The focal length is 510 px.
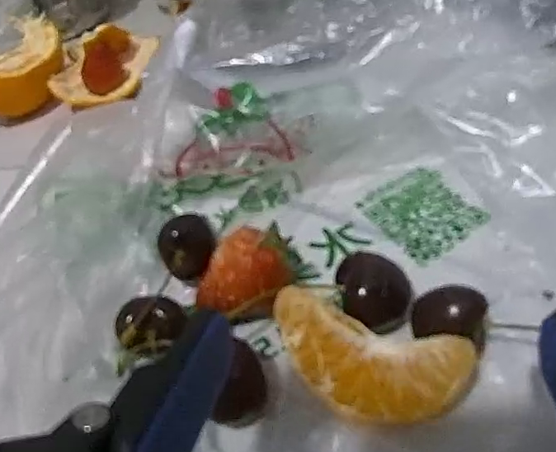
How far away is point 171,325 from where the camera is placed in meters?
0.175

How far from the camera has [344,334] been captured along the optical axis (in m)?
0.147

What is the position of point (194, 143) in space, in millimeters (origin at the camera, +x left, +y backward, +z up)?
(38, -219, 35)

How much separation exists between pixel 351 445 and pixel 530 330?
0.077 metres

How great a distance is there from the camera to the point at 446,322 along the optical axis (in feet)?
0.501

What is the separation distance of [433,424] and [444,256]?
0.074 meters

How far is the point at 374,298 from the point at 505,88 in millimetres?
125

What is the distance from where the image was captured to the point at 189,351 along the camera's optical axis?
10.0cm

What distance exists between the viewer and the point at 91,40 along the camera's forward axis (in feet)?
1.111

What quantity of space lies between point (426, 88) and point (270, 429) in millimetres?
161

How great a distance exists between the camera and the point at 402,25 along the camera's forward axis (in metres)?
0.201

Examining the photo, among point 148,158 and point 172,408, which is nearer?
point 172,408

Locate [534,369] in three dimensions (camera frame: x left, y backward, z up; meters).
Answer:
(-0.086, -0.153, -0.052)

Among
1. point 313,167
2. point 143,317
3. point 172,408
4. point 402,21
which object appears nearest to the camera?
point 172,408

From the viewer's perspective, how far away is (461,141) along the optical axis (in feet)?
0.742

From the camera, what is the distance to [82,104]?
0.331 meters

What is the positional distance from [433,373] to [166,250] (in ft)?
0.382

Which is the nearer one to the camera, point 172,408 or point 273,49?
point 172,408

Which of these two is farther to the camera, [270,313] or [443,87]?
[443,87]

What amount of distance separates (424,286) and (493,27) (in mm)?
120

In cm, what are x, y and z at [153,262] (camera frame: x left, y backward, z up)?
(5.4, -21.1, -1.6)

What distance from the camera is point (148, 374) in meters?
0.093

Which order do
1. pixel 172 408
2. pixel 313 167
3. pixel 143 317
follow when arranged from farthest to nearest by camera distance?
pixel 313 167
pixel 143 317
pixel 172 408
